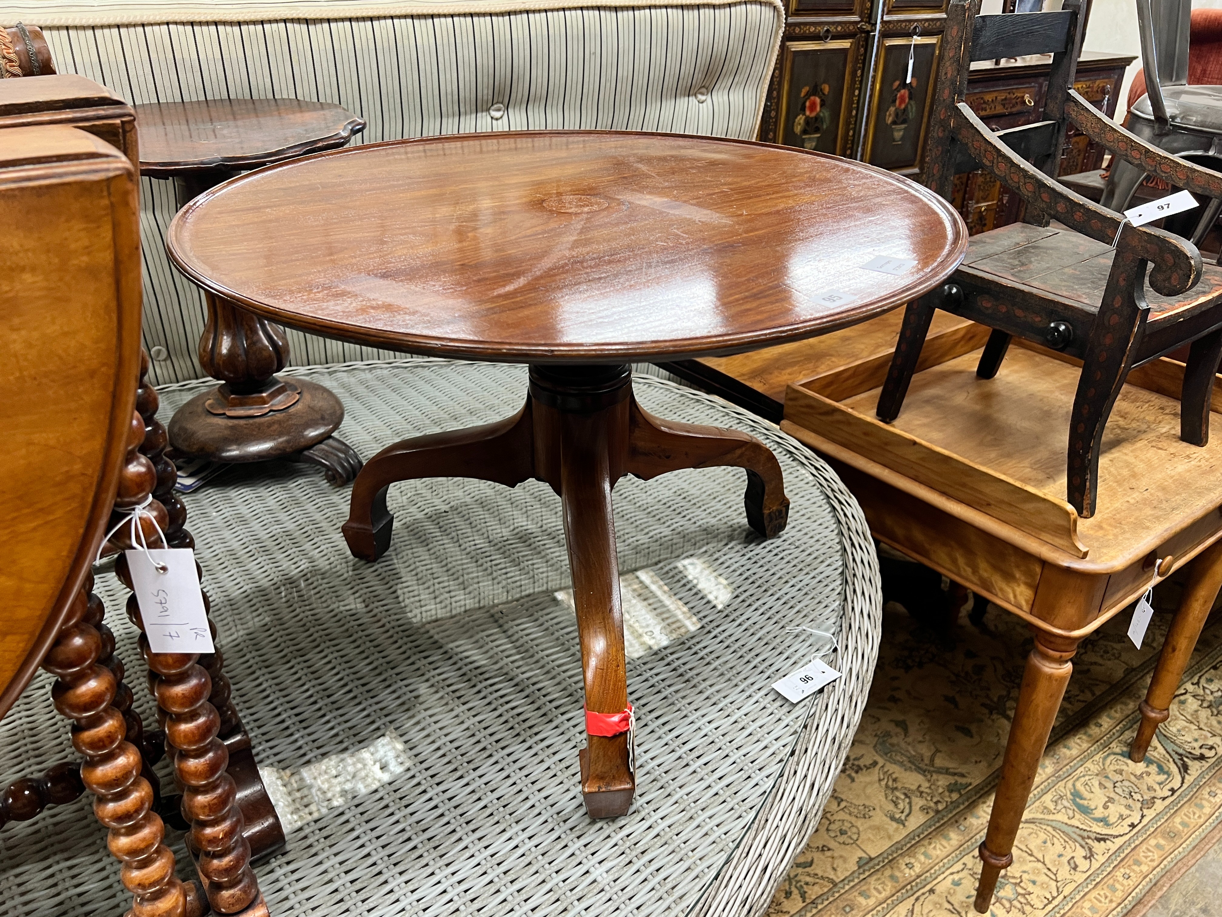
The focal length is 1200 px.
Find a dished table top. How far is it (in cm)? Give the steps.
Position in the image: (565, 242)
Endpoints: (168, 242), (962, 242)
Size in the image = 962 - 168 = 794 px
Real size ≈ 83.0 cm
Depth = focal length × real size / size in the image = 1200 × 83.0 / 794 = 125.4 cm
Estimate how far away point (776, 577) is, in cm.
167.9
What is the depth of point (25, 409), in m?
0.817
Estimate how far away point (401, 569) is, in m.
1.667
